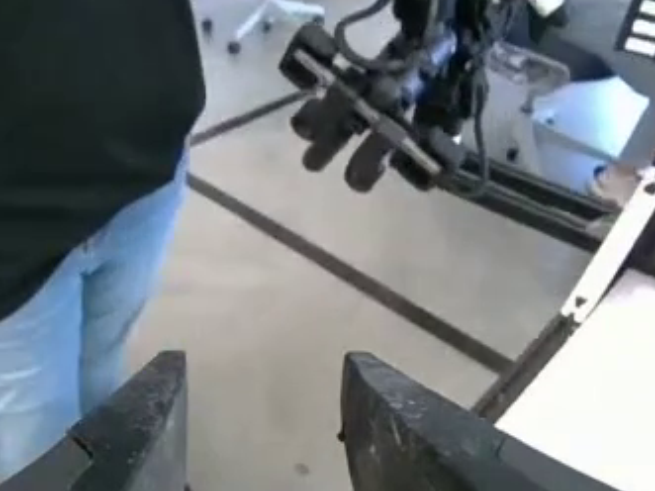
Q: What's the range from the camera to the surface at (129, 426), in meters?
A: About 0.074 meters.
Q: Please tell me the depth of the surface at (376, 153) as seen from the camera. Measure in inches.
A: About 26.1 inches.
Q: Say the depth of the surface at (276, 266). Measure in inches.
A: About 85.8 inches.
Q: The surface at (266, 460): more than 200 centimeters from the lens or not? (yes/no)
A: No.
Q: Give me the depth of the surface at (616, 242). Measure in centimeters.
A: About 67.2 centimeters.
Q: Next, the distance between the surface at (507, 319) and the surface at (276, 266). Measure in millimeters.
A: About 736 millimeters.
